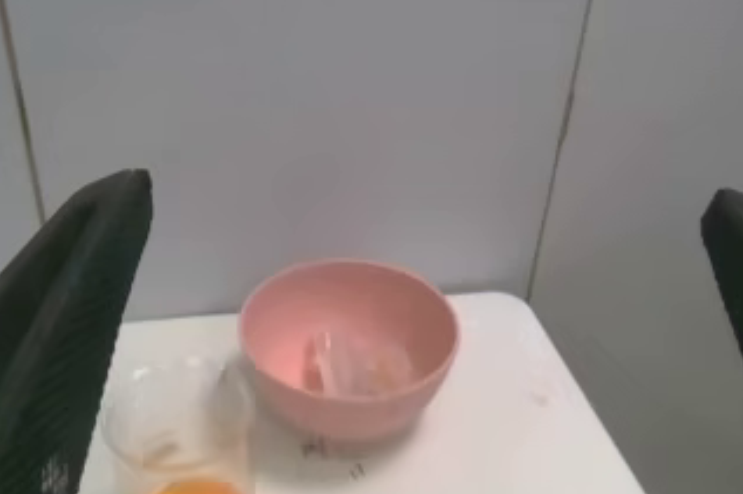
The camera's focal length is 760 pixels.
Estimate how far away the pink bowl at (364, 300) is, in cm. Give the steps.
Real span ≈ 14.0 cm
Opposite edges: (247, 351), (453, 351)
Apparent span = 453 - 247 = 206 px
Depth = focal length · real span / apparent span = 760 · 14.0 / 206 = 51.7 cm
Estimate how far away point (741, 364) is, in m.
0.81
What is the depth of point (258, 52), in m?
0.52
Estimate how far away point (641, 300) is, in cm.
73.0
